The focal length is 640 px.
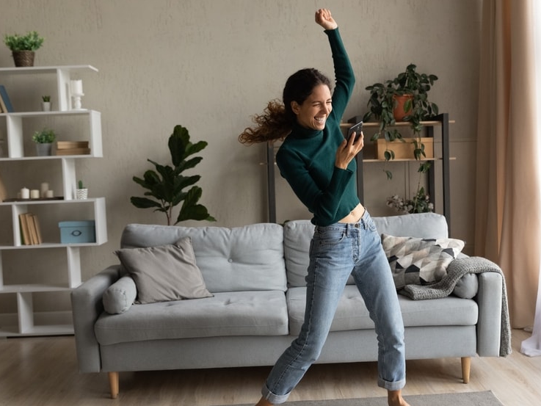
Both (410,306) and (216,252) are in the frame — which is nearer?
(410,306)

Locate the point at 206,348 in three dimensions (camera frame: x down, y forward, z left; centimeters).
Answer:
(69, 303, 30)

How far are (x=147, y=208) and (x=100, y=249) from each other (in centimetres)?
50

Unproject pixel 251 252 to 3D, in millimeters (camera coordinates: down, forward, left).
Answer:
(278, 3619, 107)

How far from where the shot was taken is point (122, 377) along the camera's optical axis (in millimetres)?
3414

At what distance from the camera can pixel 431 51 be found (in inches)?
180

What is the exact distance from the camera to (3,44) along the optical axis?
4631mm

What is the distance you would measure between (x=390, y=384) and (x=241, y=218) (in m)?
2.28

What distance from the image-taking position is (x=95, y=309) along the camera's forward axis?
308 cm

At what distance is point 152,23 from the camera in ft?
15.1

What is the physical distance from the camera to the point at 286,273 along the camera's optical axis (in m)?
3.65

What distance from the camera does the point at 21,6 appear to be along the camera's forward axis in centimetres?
461

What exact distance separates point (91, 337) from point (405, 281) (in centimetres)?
155

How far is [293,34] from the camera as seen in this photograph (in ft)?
15.0

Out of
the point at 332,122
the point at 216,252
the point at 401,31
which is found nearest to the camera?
the point at 332,122

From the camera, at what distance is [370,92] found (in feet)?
15.0

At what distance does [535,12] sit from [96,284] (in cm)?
307

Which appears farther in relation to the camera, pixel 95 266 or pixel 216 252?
pixel 95 266

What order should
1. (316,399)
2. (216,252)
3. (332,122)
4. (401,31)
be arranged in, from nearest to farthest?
(332,122) → (316,399) → (216,252) → (401,31)

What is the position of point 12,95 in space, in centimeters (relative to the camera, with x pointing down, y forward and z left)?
(-77, 464, 184)

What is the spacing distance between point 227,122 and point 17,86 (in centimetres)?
151

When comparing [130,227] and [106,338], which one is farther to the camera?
[130,227]

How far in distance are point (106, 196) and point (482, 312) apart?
2810 millimetres
